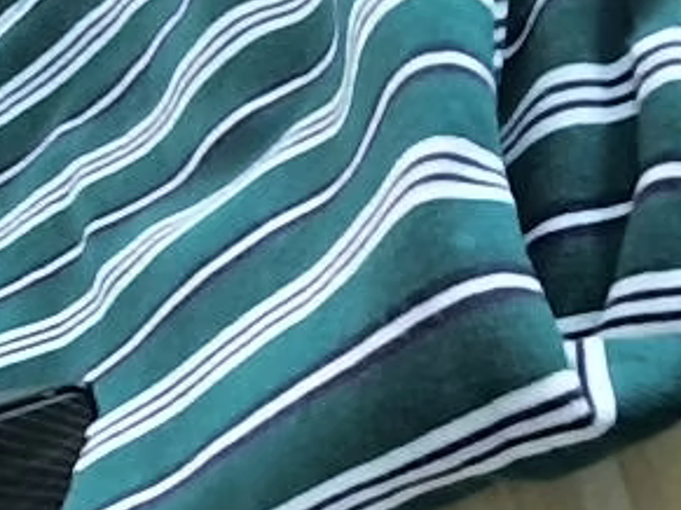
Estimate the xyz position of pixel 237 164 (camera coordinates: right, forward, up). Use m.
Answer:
(-0.023, 0.168, 0.020)

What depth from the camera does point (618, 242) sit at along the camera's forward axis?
105 mm

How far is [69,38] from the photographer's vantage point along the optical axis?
0.229 m

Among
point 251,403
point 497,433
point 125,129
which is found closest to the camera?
point 497,433

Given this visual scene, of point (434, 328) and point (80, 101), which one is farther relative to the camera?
point (80, 101)

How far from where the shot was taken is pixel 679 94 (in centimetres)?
10.5

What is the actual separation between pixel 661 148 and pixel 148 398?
115mm

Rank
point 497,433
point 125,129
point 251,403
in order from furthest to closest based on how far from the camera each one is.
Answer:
point 125,129
point 251,403
point 497,433

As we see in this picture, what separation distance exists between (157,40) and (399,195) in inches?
4.53

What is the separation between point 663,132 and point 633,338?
3.2cm

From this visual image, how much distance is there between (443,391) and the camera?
101 mm

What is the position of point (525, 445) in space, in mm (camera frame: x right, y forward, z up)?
(26, 97, -27)

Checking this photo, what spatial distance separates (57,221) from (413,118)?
12.9 centimetres

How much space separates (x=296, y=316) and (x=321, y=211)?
2.1 centimetres

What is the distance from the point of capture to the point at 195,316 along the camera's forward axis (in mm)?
156

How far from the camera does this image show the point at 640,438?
94mm

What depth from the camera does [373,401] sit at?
11.0cm

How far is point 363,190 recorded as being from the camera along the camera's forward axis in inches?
4.85

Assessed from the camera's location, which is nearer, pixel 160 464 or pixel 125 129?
pixel 160 464

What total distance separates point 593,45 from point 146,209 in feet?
0.377

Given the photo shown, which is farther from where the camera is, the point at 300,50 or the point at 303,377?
the point at 300,50

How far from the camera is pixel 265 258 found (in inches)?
5.72

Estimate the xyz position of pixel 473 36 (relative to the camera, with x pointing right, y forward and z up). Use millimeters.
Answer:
(23, 121, 37)
